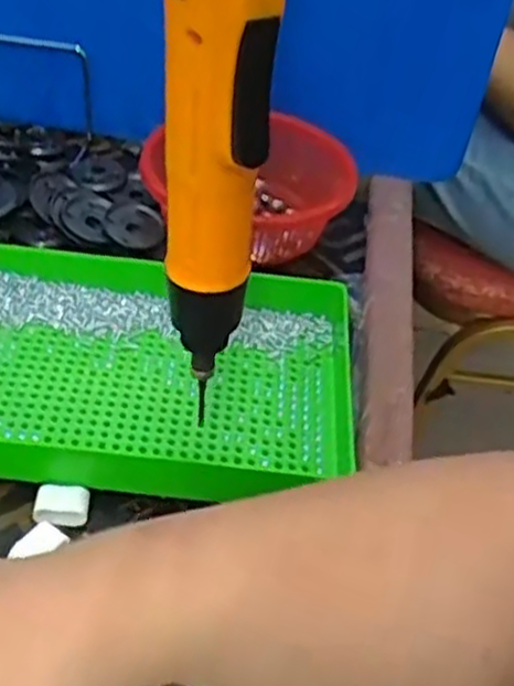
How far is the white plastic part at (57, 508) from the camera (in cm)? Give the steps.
Endpoints: (33, 505), (89, 505)
Physical size ≈ 2.8 cm
Size in the image = 89 - 33 = 56 px
Focal length ≈ 830 px
Distance from the camera = focal length · physical size / size in the image = 830 · 2.8 / 56 = 41.5 cm
